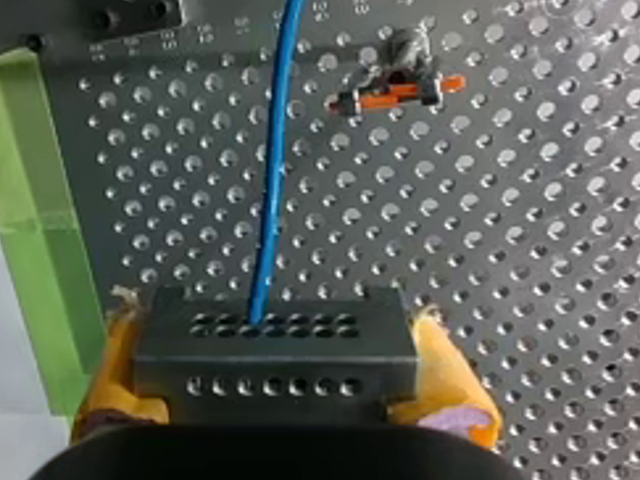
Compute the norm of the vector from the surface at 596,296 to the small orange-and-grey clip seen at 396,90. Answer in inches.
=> Approximately 8.8in.
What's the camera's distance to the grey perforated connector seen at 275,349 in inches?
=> Approximately 4.5in.
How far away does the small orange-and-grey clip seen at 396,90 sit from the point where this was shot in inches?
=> Approximately 9.4in.
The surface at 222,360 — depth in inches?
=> Approximately 4.4in.
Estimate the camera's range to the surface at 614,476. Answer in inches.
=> Approximately 17.6in.
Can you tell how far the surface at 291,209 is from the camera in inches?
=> Approximately 16.6in.
